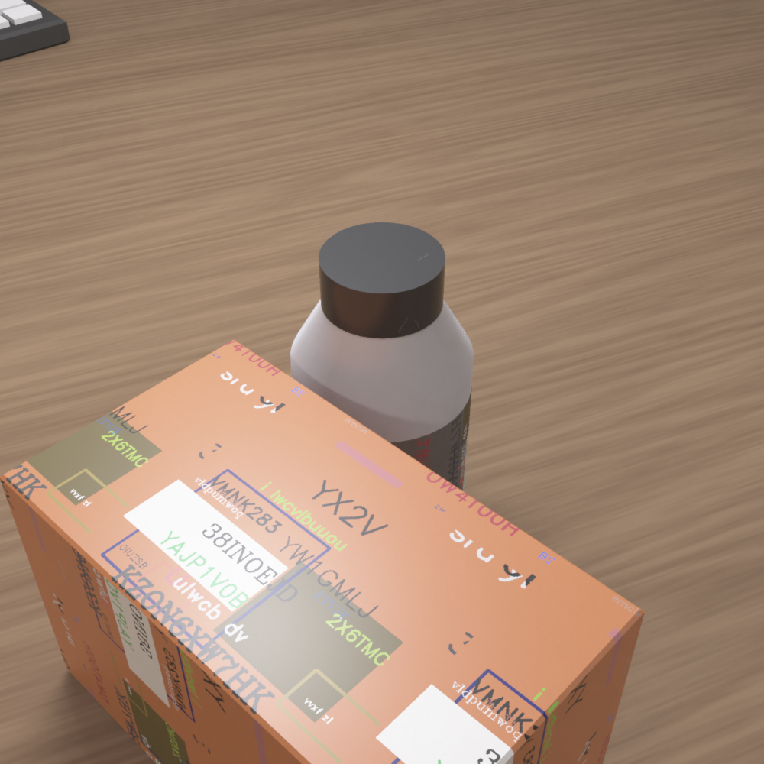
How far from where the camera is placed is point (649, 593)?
28.4cm

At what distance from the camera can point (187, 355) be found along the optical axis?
363 mm

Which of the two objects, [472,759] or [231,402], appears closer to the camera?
[472,759]

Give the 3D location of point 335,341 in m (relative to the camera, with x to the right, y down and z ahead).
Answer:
(-0.011, -0.010, 0.243)

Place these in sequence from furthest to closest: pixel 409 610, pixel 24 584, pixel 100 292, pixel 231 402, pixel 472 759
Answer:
pixel 100 292 > pixel 24 584 > pixel 231 402 > pixel 409 610 > pixel 472 759

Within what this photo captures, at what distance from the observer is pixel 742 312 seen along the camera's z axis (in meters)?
0.38

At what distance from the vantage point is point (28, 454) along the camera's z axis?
326 mm

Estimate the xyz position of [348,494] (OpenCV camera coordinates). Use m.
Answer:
(-0.007, 0.024, 0.213)

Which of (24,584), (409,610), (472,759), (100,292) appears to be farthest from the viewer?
(100,292)

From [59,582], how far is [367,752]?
0.298ft

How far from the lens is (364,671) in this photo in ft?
0.59

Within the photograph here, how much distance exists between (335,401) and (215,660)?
0.08m

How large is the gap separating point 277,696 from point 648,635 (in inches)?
5.21

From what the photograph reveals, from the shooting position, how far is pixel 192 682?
0.624 ft

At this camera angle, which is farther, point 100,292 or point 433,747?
point 100,292

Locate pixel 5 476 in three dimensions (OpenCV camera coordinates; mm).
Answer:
(-80, 20, 217)

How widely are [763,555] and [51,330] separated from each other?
0.25m

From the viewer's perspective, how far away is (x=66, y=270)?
0.40m

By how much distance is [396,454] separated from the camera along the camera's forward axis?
22.2 centimetres

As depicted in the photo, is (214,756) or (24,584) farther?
(24,584)

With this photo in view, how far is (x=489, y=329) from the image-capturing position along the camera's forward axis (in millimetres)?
374

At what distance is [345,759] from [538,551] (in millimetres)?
58

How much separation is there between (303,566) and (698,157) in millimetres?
348
